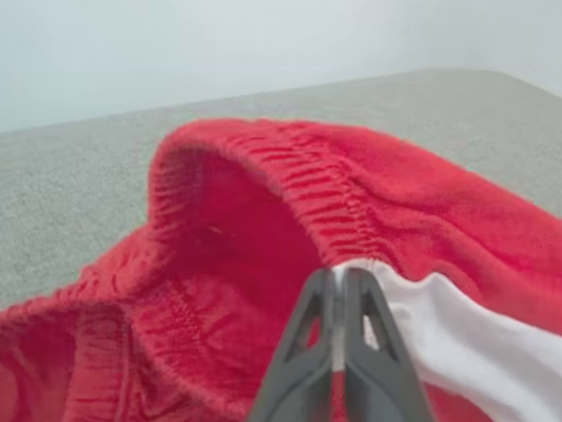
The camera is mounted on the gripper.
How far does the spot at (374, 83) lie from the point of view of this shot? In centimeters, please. approximately 42.8 cm
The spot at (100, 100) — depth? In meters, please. approximately 0.460 m
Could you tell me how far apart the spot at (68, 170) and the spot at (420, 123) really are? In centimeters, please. approximately 24.0 cm
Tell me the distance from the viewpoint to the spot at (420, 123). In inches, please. approximately 14.8 in
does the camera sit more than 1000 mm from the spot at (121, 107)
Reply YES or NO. NO
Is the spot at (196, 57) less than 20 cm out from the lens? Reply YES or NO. NO
